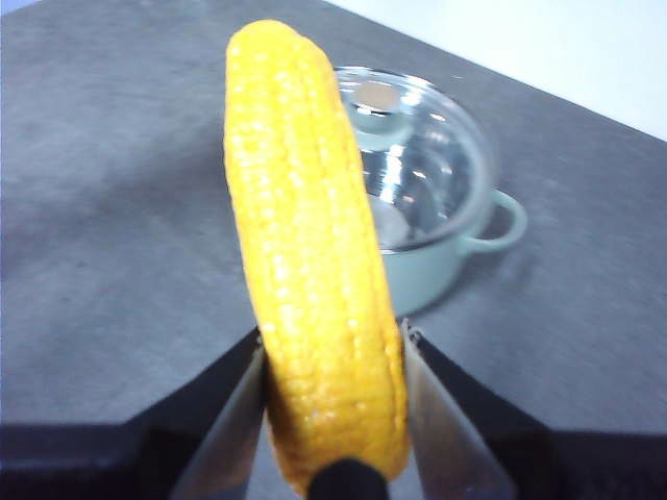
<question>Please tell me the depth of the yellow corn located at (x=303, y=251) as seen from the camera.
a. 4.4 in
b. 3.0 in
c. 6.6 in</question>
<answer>a.</answer>
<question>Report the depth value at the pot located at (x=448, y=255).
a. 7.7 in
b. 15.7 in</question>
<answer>b.</answer>
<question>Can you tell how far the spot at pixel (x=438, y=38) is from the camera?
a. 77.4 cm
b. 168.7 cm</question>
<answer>a.</answer>
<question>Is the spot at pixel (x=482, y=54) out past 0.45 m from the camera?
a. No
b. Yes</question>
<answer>b.</answer>
